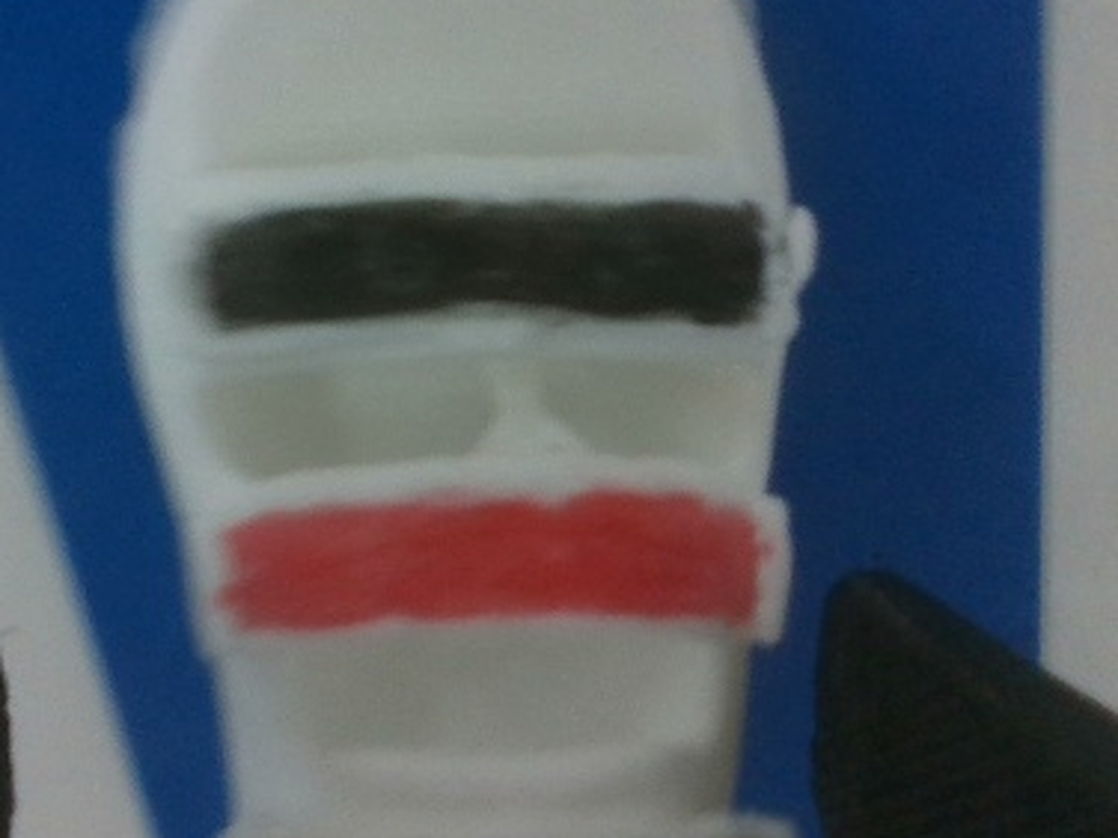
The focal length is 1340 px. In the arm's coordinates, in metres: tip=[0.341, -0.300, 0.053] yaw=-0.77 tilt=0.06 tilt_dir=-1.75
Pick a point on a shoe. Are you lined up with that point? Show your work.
Shoe: pixel (471, 384)
Where the gripper would land: (419, 537)
Offset right in the picture: about 0.003 m
Offset up in the picture: about 0.032 m
Picture right, in the arm's axes = (cos(yaw), sin(yaw)) = (cos(-0.77), sin(-0.77)) = (0.718, -0.696)
Picture up, in the arm's axes = (-sin(yaw), cos(yaw)) = (0.696, 0.718)
Move = offset right * picture right + offset up * picture up = 0.003 * (0.718, -0.696) + 0.032 * (0.696, 0.718) = (0.024, 0.021) m
Goal = tip + move = (0.341, -0.300) + (0.024, 0.021) = (0.365, -0.279) m
Length of the move = sqrt(0.024^2 + 0.021^2) = 0.032 m
Lined up (within 0.02 m)? 0.032 >= 0.02, so no
